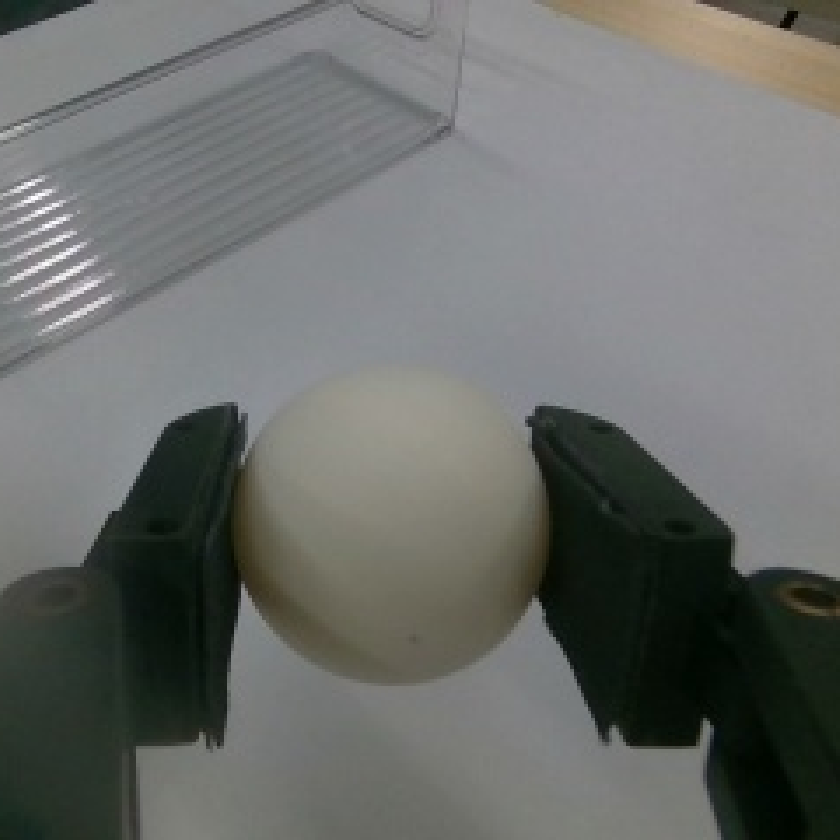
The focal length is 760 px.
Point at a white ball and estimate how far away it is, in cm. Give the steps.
Location: (386, 516)
Endpoints: (392, 369), (392, 680)
Size in pixels = 680 - 369 = 311 px
Real size ~ 3.7 cm
Depth = focal length * real size / size in pixels = 760 * 3.7 / 311 = 9.0 cm
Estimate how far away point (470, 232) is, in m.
0.27
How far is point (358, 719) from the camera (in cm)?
16.8
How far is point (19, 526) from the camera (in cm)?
20.5
